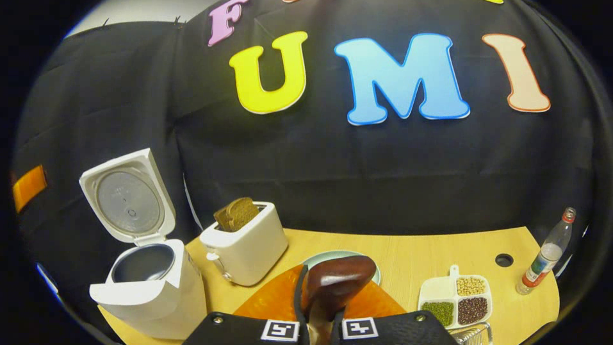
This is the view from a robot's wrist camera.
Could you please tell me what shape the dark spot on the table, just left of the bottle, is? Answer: The dark spot is round.
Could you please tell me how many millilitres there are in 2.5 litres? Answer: 2,500 millilitres
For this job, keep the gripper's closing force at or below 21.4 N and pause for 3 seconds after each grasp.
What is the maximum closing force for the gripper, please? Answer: 21.4 N
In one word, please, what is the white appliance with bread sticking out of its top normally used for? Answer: Toasting
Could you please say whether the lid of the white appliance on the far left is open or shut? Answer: It is open.
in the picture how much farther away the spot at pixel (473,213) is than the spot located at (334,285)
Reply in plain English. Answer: The spot at pixel (473,213) is farther from the camera than the spot located at (334,285) by 36.7 centimetres.
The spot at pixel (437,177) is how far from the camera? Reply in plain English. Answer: The camera sees the spot at pixel (437,177) at a depth of 47.5 centimetres.
